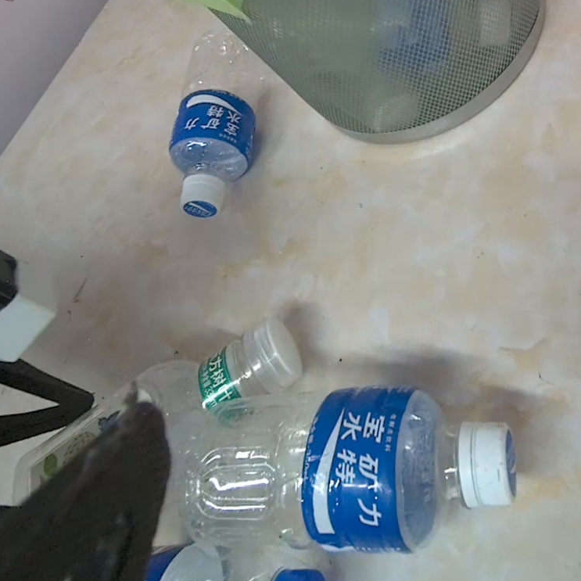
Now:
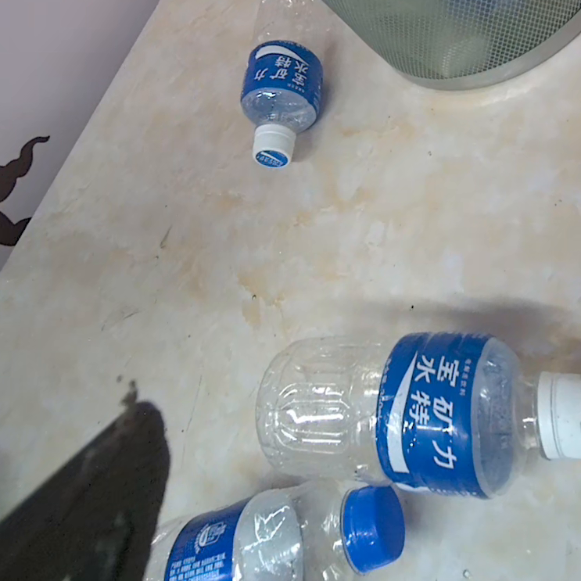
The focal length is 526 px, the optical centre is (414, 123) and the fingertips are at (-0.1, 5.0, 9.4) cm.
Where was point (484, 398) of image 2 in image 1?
[409, 450]
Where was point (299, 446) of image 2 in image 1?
[221, 515]
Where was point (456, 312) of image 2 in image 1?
[383, 365]
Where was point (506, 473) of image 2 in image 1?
[429, 525]
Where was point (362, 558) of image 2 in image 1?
out of view
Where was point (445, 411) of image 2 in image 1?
[370, 468]
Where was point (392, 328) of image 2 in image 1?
[319, 384]
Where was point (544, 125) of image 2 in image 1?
[469, 180]
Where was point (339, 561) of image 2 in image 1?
out of view
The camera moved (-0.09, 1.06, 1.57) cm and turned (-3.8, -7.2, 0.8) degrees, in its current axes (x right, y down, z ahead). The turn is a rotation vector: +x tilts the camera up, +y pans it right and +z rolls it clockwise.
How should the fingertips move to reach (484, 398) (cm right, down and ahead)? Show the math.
Match in image 1: (409, 450)
Lens distortion: small
With the camera's turn undone = (409, 450) rotated by (3.8, 7.2, -0.8) degrees = (479, 405)
Disparity in y = 405 − 398 = 7 px, too small to triangulate
Depth by eye ≈ 22.0 cm
Right of the camera ≈ 3.0 cm
Down from the camera ≈ 10.8 cm
From the fingertips = (right, down, depth) − fingertips = (3.0, 10.8, 22.0) − (-0.1, 5.0, 9.4) = (3.1, 5.8, 12.6) cm
Would the fingertips close on that exact spot? no
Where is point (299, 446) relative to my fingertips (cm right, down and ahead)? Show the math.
Match in image 1: (221, 515)
Lens distortion: small
With the camera's turn undone = (221, 515) rotated by (3.8, 7.2, -0.8) degrees = (305, 453)
Disparity in y = 453 − 446 = 7 px, too small to triangulate
Depth by eye ≈ 24.8 cm
Right of the camera ≈ -5.4 cm
Down from the camera ≈ 14.3 cm
From the fingertips = (right, down, depth) − fingertips = (-5.4, 14.3, 24.8) − (-0.1, 5.0, 9.4) = (-5.3, 9.3, 15.4) cm
Would the fingertips close on that exact spot? no
